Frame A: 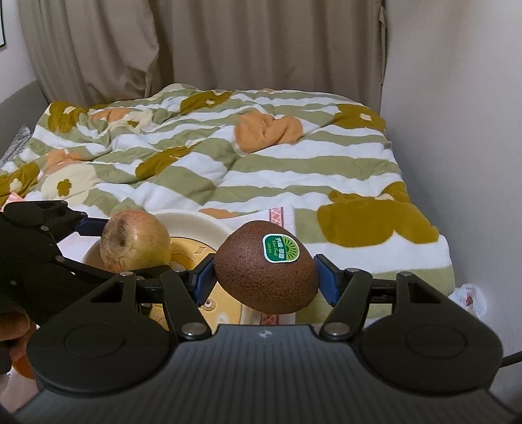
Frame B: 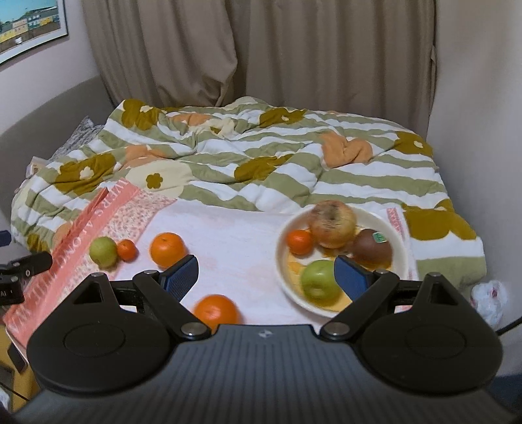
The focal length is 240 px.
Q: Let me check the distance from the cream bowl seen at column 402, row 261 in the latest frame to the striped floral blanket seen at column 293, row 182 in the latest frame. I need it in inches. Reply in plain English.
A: I get 19 inches.
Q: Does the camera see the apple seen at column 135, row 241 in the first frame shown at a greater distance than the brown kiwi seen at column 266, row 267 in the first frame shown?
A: yes
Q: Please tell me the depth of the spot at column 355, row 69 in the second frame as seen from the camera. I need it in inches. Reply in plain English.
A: Roughly 46 inches.
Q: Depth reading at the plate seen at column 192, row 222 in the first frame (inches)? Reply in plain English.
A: Approximately 10 inches.
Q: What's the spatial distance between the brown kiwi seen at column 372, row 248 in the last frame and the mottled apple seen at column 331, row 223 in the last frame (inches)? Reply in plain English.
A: It's about 3 inches.
